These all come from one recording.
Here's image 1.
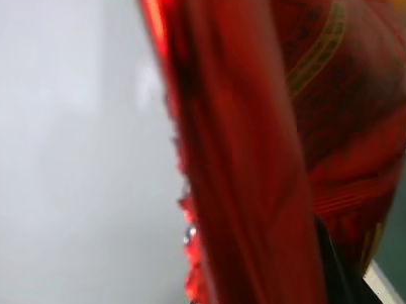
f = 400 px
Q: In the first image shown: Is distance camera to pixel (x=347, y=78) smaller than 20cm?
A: yes
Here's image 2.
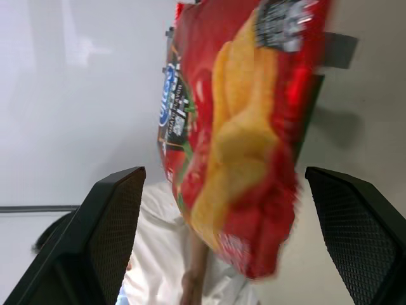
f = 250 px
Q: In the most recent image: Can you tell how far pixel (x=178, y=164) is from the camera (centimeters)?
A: 18.4cm
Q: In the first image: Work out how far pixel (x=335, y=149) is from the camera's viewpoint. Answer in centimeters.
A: 8.9cm
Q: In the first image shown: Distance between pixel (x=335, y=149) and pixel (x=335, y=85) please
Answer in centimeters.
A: 1.5cm
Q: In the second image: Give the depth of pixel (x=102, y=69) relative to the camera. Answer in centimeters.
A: 89.1cm
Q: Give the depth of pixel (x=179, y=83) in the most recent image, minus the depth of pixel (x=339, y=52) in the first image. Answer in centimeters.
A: 11.0cm
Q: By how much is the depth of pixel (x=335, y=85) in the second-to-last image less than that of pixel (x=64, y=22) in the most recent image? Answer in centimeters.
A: 72.3cm
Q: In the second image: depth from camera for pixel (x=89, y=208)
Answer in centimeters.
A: 6.6cm
